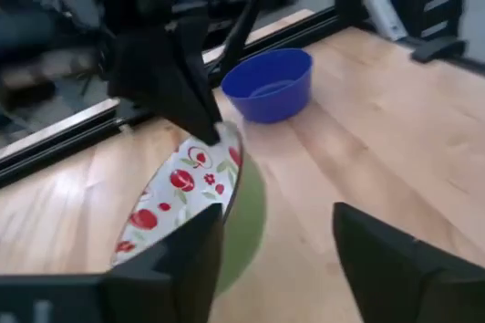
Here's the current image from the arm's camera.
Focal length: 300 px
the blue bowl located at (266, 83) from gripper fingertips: 0.34 m
